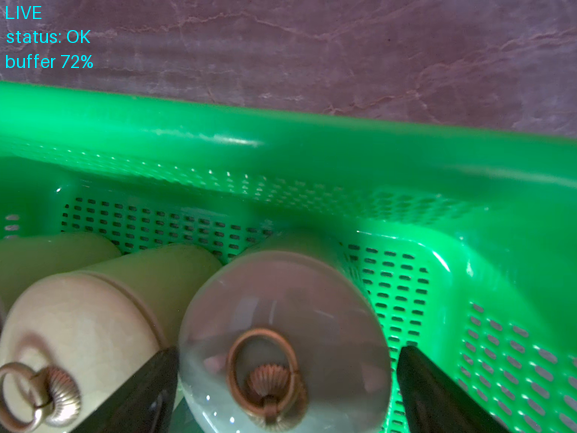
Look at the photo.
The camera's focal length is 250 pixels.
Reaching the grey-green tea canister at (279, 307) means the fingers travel 0.2 cm left, 2.9 cm up and 0.2 cm back.
